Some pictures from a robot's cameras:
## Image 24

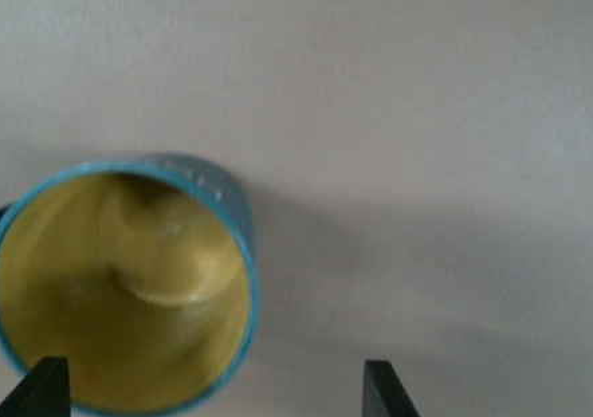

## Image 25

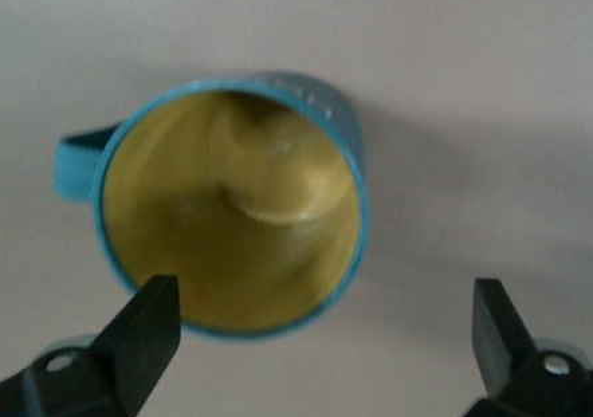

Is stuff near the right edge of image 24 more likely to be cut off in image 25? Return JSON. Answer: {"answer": "yes"}
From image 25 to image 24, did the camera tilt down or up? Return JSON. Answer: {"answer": "up"}
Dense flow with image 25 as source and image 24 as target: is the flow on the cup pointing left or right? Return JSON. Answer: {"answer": "left"}
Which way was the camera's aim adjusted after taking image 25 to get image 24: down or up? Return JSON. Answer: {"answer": "up"}
